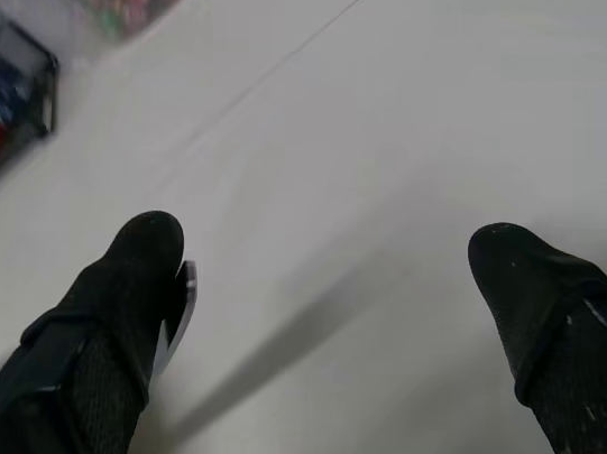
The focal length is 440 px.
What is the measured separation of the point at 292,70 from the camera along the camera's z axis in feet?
0.783

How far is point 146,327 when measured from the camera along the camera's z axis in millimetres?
77

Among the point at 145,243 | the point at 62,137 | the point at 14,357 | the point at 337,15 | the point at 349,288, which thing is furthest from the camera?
the point at 62,137

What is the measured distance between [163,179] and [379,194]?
14.4 centimetres

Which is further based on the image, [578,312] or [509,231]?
[509,231]

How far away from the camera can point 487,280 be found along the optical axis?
3.75 inches

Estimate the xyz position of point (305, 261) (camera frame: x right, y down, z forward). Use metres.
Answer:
(0.001, 0.013, 0.161)

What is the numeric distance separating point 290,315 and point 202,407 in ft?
0.145

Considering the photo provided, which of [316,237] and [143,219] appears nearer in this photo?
[143,219]

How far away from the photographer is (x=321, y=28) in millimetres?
246

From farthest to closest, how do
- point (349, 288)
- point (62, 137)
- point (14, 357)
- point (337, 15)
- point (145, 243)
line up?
1. point (62, 137)
2. point (337, 15)
3. point (349, 288)
4. point (145, 243)
5. point (14, 357)

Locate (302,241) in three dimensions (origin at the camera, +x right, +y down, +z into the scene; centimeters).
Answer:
(0.0, 0.6, 16.7)

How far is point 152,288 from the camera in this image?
0.080m

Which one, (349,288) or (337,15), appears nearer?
(349,288)

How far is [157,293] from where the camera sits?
0.082 metres

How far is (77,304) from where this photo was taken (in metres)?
0.067

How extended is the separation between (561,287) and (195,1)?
1.310 ft

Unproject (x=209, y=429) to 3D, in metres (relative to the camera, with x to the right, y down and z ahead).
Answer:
(-0.031, 0.068, 0.147)

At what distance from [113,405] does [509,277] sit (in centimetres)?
7.3

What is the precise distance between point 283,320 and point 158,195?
0.419ft

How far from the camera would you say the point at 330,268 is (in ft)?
0.505

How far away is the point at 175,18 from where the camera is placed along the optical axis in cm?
38.8

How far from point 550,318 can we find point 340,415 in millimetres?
68
